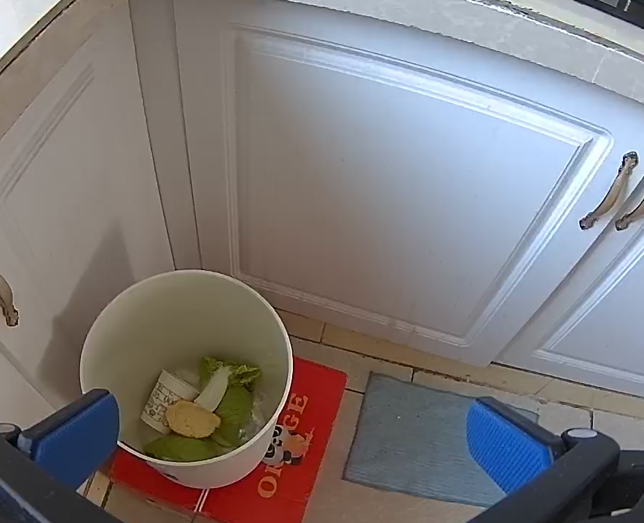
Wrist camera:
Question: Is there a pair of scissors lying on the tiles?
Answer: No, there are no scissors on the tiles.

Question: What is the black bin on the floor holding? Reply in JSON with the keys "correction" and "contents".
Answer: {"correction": "The bin is white or cream, not black", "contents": "green leaves, a patterned paper cup and a tan, rounded item"}

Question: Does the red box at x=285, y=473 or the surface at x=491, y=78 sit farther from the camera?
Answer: the red box at x=285, y=473

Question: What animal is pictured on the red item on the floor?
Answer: A cartoon panda is printed on it.

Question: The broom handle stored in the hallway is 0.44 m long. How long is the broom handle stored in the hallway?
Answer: 0.44 m

